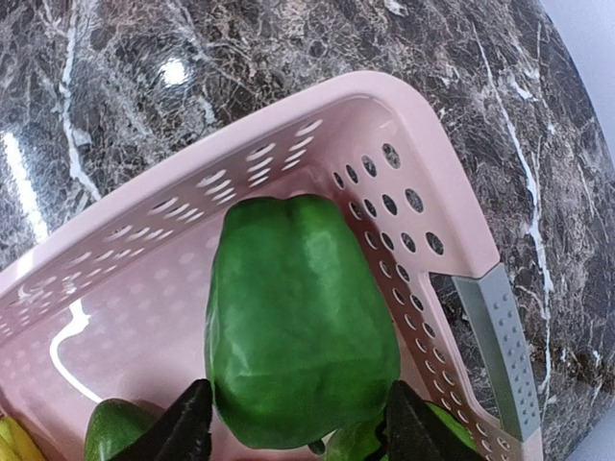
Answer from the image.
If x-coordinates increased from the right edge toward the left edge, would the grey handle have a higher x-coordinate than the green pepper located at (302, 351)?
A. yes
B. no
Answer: B.
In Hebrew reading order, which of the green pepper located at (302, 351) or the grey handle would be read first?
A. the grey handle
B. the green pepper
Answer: A.
